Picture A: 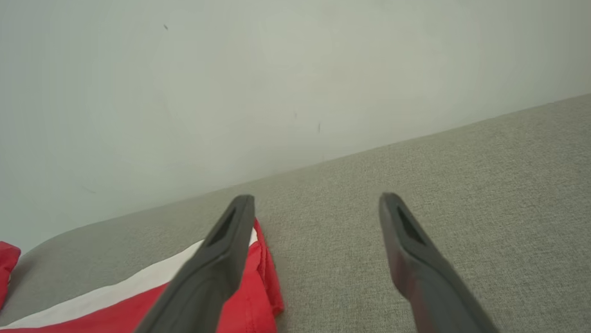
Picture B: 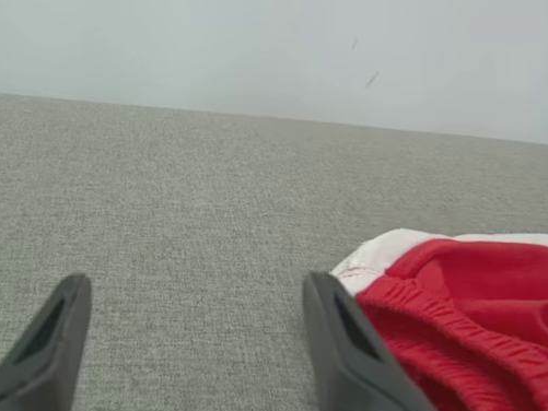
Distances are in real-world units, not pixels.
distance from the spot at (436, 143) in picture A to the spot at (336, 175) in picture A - 120 mm
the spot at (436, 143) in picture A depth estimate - 348 mm
